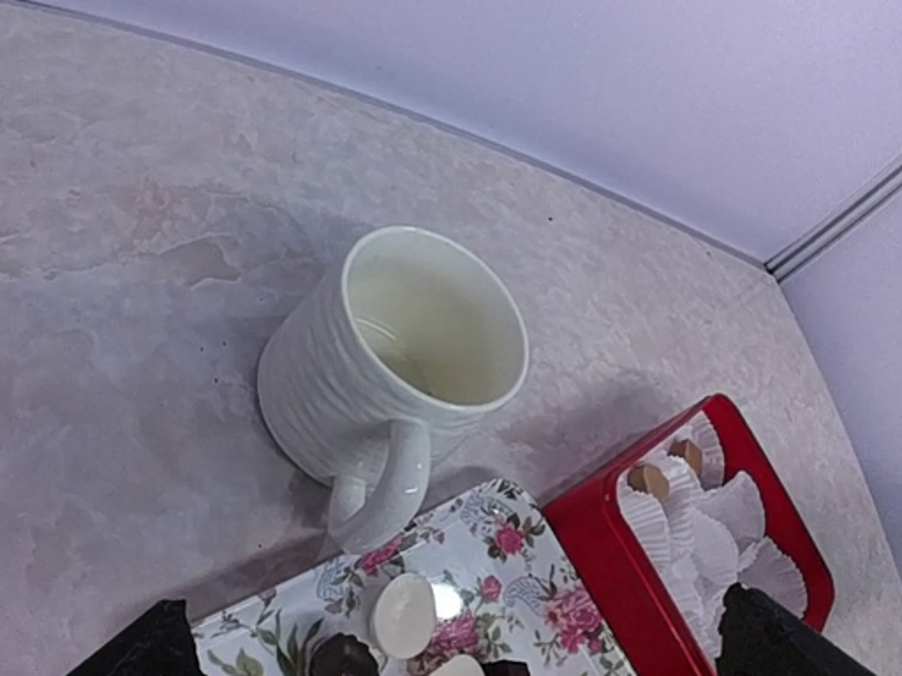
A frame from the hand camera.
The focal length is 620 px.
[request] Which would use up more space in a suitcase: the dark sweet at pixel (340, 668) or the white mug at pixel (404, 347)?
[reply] The white mug.
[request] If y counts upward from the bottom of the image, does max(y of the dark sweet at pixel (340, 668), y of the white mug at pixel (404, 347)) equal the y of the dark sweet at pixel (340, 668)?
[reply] No.
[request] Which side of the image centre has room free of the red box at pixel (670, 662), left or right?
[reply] Left.
